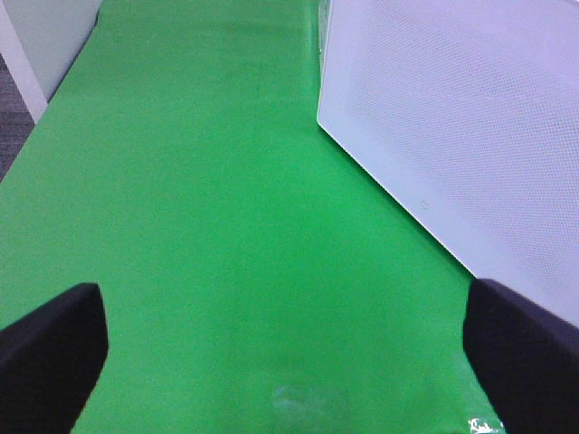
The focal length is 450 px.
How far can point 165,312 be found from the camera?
0.39m

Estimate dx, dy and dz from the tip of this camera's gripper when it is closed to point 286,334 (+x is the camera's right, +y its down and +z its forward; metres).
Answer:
(-0.001, 0.085, 0.260)

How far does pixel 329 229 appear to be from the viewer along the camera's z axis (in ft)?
1.50

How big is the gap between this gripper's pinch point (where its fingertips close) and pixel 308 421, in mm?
255

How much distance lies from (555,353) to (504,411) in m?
0.03

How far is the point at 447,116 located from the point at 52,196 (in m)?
0.40

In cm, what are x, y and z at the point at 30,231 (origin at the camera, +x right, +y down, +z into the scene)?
(-25.3, 3.4, 44.4)

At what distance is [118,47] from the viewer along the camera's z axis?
0.68 m

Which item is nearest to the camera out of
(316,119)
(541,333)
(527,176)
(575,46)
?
(541,333)

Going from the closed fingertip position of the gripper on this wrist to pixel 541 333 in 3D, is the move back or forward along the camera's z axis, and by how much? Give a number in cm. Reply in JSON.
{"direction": "back", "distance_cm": 3.0}

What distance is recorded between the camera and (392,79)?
408 millimetres

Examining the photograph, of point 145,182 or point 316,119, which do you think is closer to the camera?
point 145,182

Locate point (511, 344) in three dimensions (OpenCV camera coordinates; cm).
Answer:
(5.0, 3.3, 10.1)

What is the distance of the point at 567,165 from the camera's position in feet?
0.97

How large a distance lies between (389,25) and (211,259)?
0.872ft

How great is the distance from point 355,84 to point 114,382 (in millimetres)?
348

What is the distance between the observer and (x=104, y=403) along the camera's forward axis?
340 millimetres

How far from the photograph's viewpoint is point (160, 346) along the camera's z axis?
1.215 feet

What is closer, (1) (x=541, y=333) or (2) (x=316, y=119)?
(1) (x=541, y=333)

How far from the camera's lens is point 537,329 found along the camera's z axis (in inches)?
3.62

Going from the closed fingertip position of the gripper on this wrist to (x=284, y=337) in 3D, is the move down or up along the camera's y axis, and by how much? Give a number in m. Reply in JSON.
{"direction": "down", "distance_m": 0.087}

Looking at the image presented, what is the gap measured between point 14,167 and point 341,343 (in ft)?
1.32

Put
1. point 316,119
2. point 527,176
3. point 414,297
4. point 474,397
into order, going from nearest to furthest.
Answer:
1. point 527,176
2. point 474,397
3. point 414,297
4. point 316,119

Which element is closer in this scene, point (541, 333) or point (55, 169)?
point (541, 333)

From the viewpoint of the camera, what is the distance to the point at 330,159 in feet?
1.73

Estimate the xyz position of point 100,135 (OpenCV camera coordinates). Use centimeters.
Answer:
(-22.6, -7.5, 54.4)
